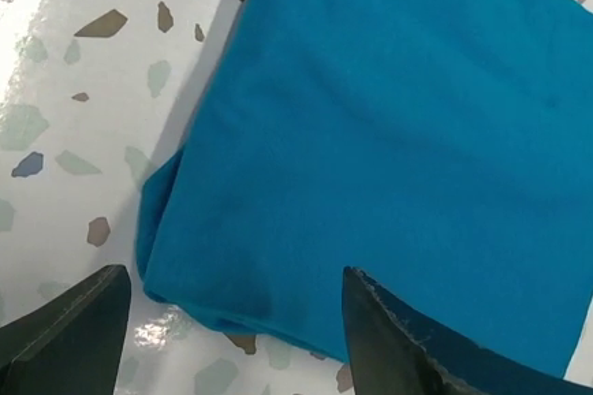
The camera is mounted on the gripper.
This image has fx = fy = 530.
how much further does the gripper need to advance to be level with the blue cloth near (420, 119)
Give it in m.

0.089

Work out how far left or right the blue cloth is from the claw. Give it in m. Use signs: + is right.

+0.075

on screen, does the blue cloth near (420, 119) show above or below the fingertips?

above

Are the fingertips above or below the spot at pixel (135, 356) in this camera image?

above

